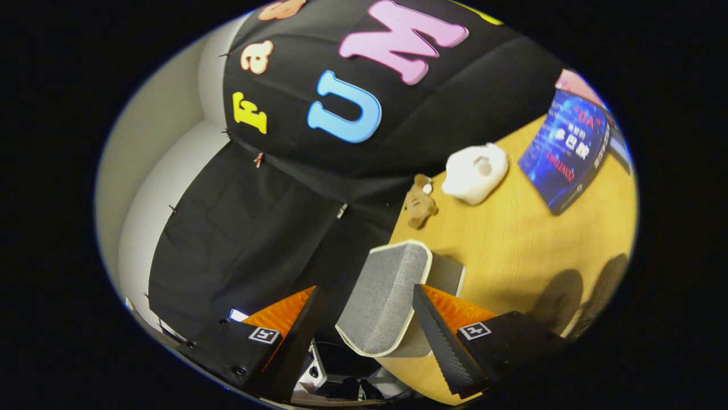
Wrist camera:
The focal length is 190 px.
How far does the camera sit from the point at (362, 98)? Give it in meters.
0.572 m
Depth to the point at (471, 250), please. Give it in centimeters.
39.9 cm
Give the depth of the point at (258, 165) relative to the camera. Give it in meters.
1.145 m
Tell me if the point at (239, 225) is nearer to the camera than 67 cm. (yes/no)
No
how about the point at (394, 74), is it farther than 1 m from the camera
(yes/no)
No
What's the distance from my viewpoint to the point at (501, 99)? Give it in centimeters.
36.0 cm
